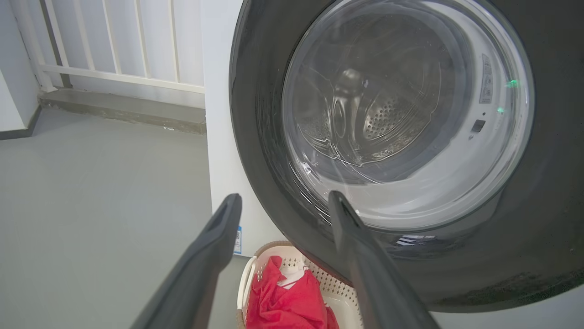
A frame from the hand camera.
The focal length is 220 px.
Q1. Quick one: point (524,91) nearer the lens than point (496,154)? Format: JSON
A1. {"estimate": true}

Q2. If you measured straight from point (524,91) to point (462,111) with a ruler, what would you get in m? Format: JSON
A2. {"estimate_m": 0.082}

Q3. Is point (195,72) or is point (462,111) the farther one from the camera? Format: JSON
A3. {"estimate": "point (195,72)"}

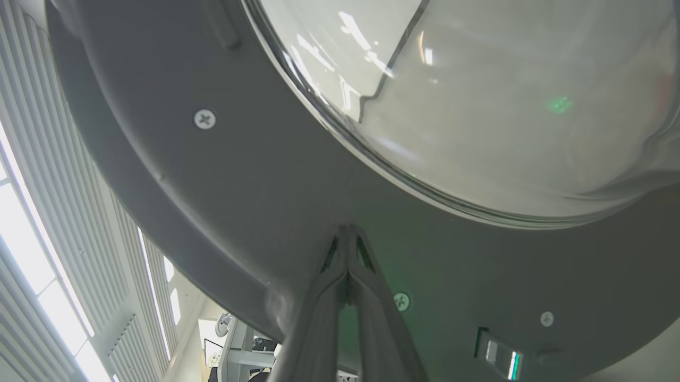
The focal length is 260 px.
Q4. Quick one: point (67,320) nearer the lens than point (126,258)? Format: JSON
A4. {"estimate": true}

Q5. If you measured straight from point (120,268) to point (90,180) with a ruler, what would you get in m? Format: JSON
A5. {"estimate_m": 0.824}

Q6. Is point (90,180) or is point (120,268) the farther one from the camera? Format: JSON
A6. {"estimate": "point (120,268)"}

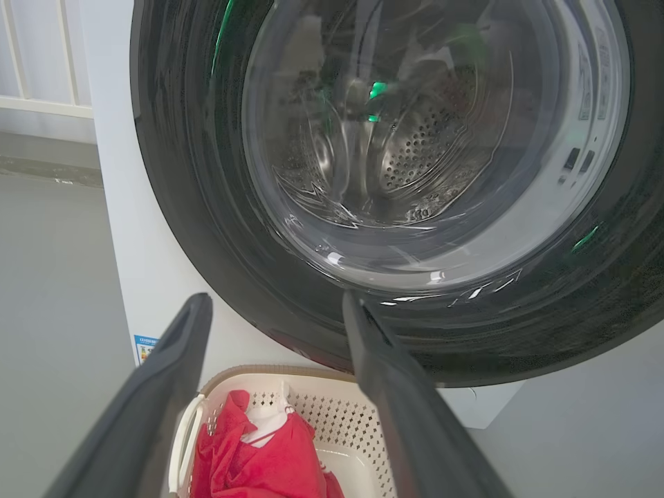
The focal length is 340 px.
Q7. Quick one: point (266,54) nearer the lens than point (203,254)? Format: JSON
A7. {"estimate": true}

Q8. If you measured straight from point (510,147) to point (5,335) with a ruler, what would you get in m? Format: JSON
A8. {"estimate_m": 0.814}

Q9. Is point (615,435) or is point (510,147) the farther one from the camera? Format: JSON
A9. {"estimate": "point (615,435)"}

